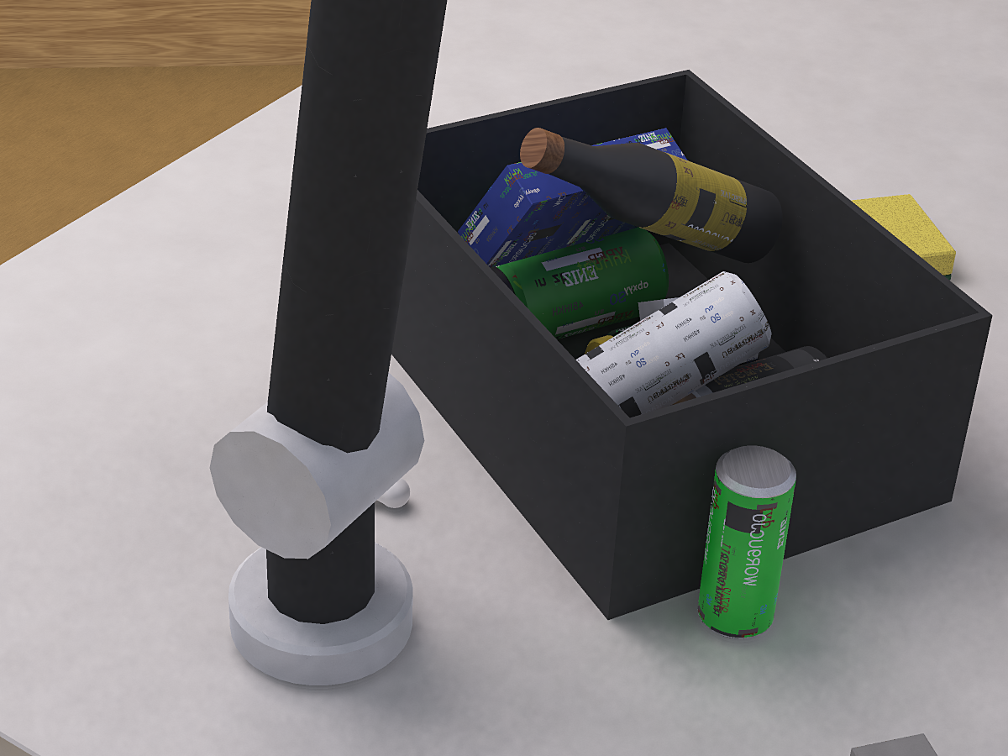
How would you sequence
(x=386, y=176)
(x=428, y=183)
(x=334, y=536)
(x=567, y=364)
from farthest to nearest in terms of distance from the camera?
(x=428, y=183) → (x=567, y=364) → (x=334, y=536) → (x=386, y=176)

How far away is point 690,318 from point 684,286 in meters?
0.269

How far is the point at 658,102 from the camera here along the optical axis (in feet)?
5.595

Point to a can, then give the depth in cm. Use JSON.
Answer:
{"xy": [746, 541], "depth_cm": 134.4}

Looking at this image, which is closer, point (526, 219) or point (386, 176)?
point (386, 176)

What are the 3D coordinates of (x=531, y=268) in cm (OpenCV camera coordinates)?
(2.2, -8.7, 162.4)

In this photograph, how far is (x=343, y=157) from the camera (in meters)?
1.116

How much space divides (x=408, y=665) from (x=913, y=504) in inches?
16.00

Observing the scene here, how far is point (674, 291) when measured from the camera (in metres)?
1.740

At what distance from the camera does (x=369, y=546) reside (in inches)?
52.63

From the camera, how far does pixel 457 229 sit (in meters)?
1.676

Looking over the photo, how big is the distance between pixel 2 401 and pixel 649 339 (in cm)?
50.9

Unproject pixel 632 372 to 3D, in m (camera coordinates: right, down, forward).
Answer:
(0.093, -0.004, 1.474)

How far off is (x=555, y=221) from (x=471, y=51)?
56.9 cm

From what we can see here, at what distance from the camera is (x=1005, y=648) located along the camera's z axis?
140.4cm

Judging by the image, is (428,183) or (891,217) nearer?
(428,183)

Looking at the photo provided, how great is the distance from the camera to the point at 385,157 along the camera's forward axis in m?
1.118

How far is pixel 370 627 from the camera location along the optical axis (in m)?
1.345
